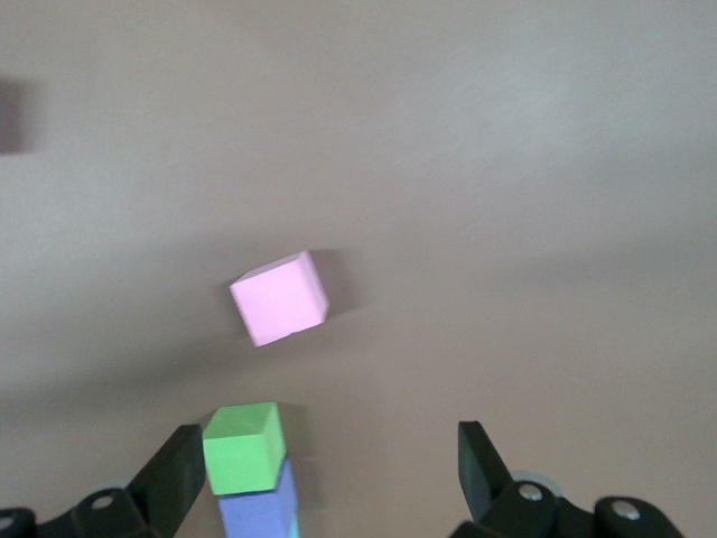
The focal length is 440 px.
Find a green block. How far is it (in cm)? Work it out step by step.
Location: (244, 447)
Edge pixels: (240, 406), (249, 491)
Size in the image = sqrt((249 - 240)^2 + (491 - 406)^2) = 85 px
True size ≈ 8.0 cm
Depth = focal length * true size / size in the image = 440 * 8.0 / 85 = 41.4 cm
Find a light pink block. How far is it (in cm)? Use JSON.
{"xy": [280, 297], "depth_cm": 37.1}
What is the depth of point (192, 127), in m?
0.402
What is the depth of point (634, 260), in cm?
42.5
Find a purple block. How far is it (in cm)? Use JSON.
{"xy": [264, 515], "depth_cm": 41.6}
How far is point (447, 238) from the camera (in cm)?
42.1
